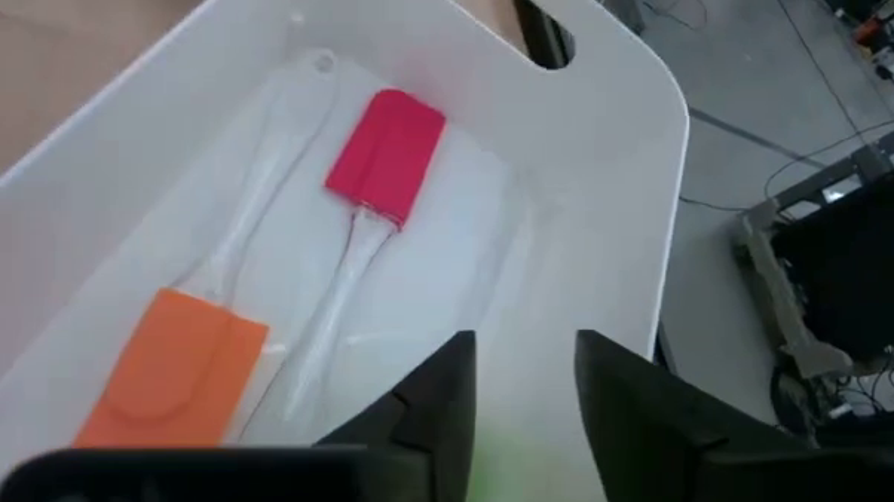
(1) To aim at the red spatula located at (380, 167), where should the TCP go, across and up or down? Measure in cm.
Solution: 5.0 to the left / 2.5 up
(2) From the tips of the fingers, how far forward along the approach axis is the white bin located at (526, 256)? Measure in cm. Leave out the unit.
Solution: 9.9
(3) Tell me the sideways distance I'd have to cover to line up with the white bin. Measure in cm.
Solution: 1.0 to the right
(4) Would the gripper still be short of the red spatula located at (380, 167) after advancing 20cm in the direction it points? Return a boolean.
Solution: False
